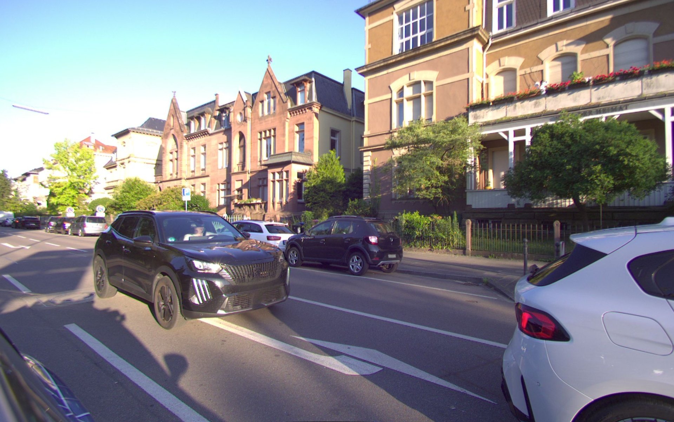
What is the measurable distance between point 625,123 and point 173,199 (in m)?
33.9

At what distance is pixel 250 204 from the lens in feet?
94.6

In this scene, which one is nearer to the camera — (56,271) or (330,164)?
(56,271)

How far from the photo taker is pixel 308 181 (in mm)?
27094

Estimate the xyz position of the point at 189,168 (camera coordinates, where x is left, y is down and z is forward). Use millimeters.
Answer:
(16279, -4583, 40132)

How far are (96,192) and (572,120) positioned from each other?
71443 mm

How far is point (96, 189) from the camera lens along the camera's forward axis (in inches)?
2473

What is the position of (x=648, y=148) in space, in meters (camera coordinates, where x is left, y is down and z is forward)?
(-9.36, -1.75, 10.35)

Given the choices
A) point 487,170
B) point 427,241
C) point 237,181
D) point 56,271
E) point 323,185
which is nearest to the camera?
point 56,271

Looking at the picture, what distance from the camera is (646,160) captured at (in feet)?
31.4

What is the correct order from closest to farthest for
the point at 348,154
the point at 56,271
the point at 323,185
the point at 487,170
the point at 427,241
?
the point at 56,271, the point at 427,241, the point at 487,170, the point at 323,185, the point at 348,154

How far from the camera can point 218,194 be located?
36.5 metres

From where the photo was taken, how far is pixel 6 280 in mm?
8000

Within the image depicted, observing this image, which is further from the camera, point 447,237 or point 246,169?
point 246,169

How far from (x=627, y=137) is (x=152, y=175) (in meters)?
55.8

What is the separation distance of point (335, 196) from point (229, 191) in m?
15.2

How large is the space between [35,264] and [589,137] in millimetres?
17471

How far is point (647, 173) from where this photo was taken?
9.82 m

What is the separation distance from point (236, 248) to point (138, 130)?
5491 cm

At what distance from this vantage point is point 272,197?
1079 inches

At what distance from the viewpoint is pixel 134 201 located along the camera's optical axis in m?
37.3

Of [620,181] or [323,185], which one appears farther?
[323,185]

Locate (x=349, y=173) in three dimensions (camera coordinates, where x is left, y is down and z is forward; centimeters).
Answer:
(-158, -311, 3087)
